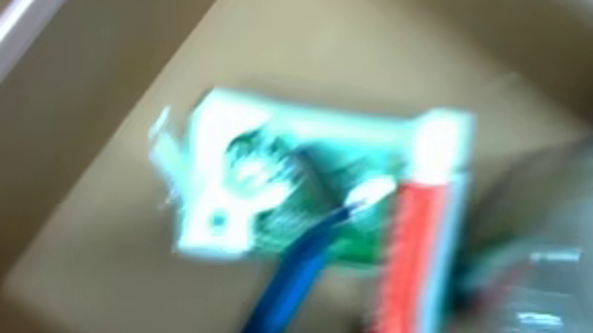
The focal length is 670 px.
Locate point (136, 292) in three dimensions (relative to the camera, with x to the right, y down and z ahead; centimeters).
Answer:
(-6.1, 4.9, 26.6)

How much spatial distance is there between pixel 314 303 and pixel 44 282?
104 mm

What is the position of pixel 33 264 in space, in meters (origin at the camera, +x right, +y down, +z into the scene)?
(-0.100, 0.038, 0.270)

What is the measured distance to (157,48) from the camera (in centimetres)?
25.6

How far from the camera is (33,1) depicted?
0.573 feet

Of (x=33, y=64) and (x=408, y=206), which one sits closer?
(x=33, y=64)

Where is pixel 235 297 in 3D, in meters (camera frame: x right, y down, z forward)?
(-0.023, 0.051, 0.264)

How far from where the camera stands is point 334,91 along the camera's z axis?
0.270 m

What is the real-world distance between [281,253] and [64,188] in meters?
0.089

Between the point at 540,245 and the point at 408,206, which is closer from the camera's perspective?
the point at 540,245

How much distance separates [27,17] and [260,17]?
115mm

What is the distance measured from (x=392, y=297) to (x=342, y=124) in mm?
63

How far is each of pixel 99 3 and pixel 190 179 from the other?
0.069 meters

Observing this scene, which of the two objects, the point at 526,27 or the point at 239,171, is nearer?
the point at 526,27

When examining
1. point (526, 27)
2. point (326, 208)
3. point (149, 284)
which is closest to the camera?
point (526, 27)

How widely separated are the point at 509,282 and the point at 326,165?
0.089 meters

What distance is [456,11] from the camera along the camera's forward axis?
240 millimetres

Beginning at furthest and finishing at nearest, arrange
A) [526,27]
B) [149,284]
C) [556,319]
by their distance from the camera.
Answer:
[149,284] → [526,27] → [556,319]

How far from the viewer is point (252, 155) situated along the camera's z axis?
23.9 centimetres

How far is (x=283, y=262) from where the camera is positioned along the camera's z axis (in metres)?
0.244

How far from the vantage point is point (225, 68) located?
0.274 m

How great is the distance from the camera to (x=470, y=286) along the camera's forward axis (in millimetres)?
218

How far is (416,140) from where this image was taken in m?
0.223
